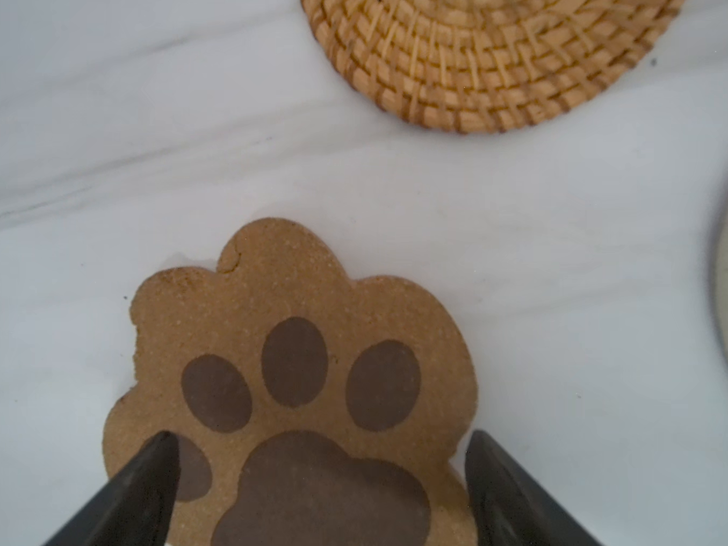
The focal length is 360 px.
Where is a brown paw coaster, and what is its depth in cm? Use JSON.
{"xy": [307, 372], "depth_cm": 10.7}
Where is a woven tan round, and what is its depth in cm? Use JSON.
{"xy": [479, 32], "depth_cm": 9.7}
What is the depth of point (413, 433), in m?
0.10
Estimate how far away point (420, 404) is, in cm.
10.0
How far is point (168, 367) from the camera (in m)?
0.12
